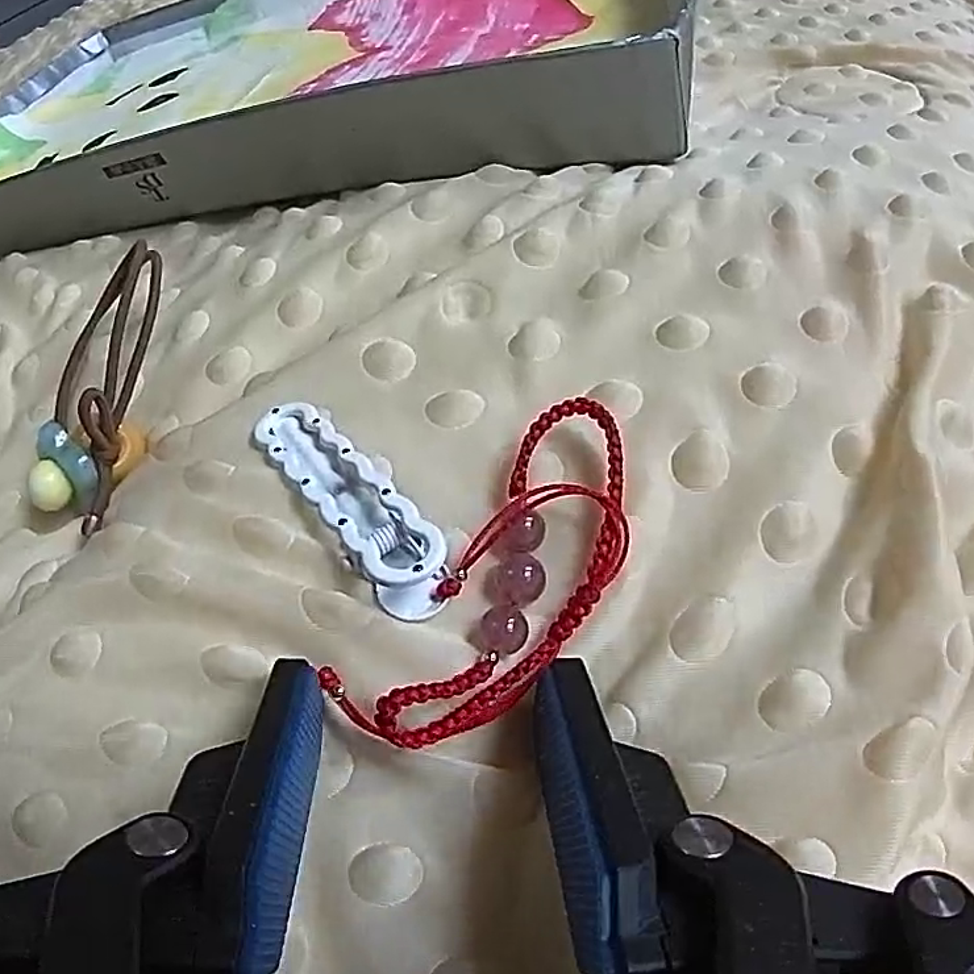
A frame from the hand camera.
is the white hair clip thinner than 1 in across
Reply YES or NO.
YES

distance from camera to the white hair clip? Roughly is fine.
Around 5 in

